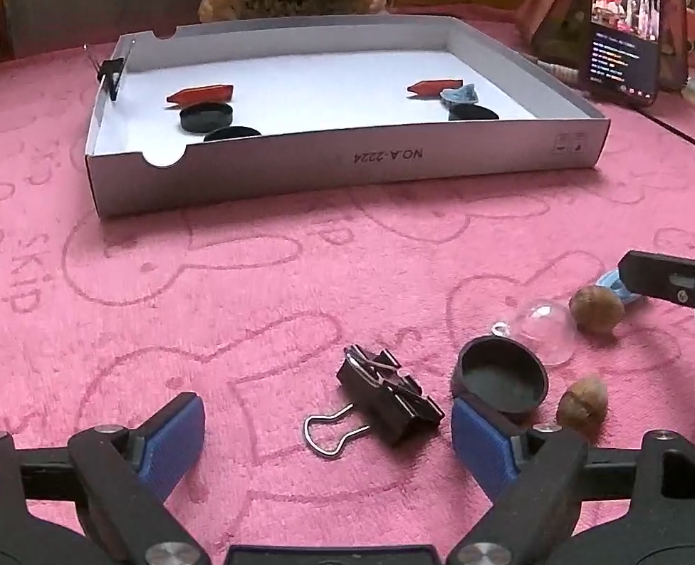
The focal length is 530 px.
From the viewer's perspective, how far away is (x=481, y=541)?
2.53 inches

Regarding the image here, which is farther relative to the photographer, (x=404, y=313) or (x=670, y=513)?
(x=404, y=313)

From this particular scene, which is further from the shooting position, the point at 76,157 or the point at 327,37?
the point at 327,37

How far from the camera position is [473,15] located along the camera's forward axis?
1.936 feet

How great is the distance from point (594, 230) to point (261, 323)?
183 mm

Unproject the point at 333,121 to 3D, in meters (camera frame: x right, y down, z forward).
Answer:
(-0.009, -0.103, 0.331)

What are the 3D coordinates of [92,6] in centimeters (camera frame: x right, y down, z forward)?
(-26.6, -28.9, 45.6)

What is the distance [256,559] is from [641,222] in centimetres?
29.1

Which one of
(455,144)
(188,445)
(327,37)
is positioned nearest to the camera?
(188,445)

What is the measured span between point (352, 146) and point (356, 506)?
0.170 m

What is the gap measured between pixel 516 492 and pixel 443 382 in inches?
4.29

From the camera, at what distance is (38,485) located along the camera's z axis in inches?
3.31

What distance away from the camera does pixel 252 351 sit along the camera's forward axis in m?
0.191

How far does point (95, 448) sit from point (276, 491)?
0.250ft

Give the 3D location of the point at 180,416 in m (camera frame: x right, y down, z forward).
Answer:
(-0.042, 0.034, 0.126)

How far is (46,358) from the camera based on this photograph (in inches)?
7.05

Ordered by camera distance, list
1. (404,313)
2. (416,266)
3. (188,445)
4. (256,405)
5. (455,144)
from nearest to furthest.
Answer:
(188,445)
(256,405)
(404,313)
(416,266)
(455,144)

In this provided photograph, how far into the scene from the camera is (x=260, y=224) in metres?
0.246

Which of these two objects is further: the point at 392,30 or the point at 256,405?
the point at 392,30

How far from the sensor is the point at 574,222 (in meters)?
0.269

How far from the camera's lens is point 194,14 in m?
0.500

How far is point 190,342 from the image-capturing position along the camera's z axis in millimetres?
191

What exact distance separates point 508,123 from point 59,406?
0.835 feet
